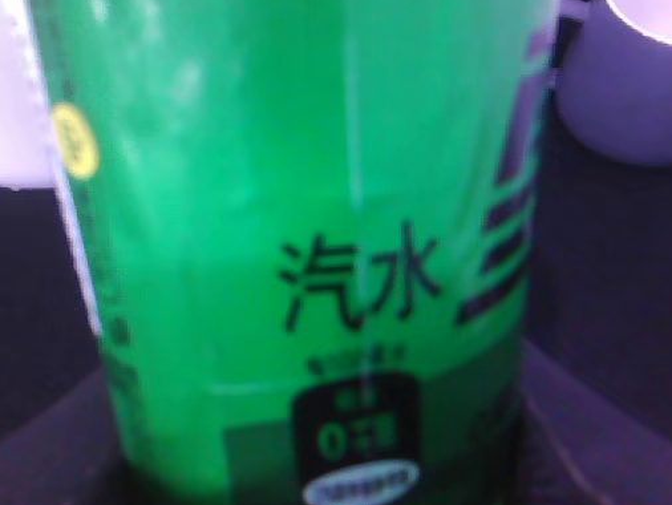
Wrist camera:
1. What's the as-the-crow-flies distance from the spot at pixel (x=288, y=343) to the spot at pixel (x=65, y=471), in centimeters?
I'd say 2.7 centimeters.
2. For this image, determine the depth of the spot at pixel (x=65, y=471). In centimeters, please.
I'd say 6.8 centimeters.
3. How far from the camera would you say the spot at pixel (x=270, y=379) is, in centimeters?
That's 6.5 centimeters.
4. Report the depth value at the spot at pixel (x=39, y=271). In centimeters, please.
I'd say 31.9 centimeters.
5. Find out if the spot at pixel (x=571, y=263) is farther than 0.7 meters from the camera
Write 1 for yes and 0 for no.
0
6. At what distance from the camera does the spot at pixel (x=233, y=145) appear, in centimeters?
5.5 centimeters from the camera.
